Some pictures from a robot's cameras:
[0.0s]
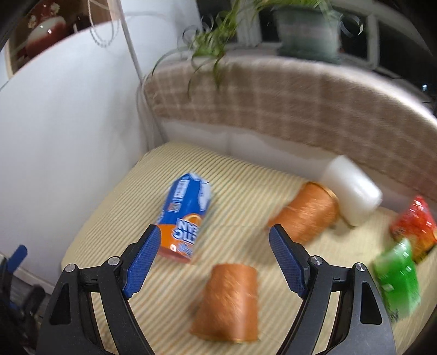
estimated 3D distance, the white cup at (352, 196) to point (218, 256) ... 207 mm.
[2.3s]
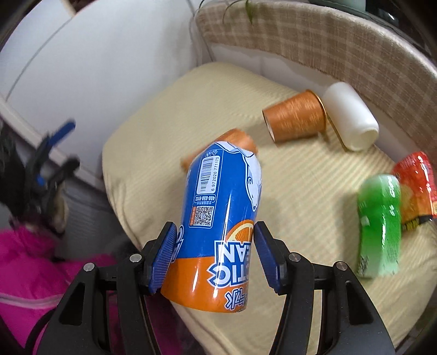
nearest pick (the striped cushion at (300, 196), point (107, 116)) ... The striped cushion at (300, 196).
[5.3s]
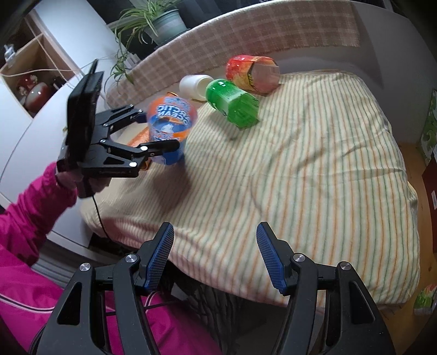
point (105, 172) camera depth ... 160 mm.
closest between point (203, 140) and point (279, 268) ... Point (279, 268).
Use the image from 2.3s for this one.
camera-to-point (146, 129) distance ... 340 mm.
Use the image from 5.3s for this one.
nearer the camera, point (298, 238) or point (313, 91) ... Point (298, 238).
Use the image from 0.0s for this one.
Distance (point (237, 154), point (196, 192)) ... 180 mm.
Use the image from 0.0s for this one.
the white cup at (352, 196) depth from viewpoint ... 174 mm.
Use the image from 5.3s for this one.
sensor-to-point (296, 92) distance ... 251 mm.
